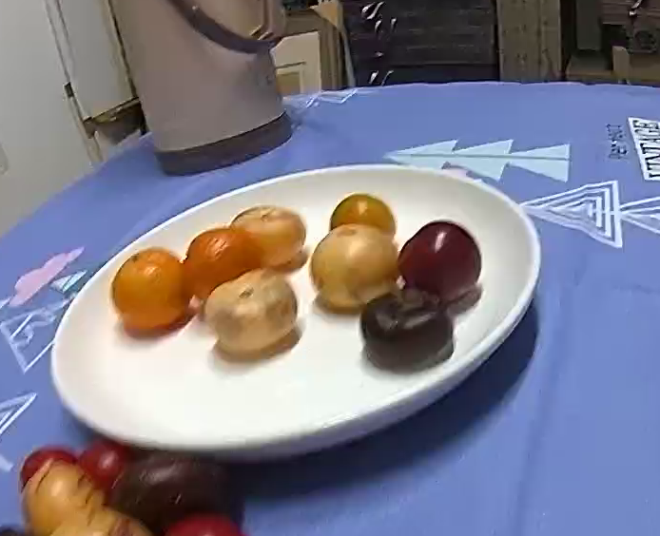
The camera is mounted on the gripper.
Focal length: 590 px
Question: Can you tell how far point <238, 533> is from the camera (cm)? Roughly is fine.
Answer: 17 centimeters

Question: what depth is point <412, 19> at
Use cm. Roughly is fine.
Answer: 144 centimeters

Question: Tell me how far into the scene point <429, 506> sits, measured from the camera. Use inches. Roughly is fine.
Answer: 8 inches

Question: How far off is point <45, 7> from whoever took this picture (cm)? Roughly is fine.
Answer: 144 centimeters

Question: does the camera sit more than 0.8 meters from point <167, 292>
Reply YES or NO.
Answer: NO

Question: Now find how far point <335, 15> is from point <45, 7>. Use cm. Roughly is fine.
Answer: 82 centimeters

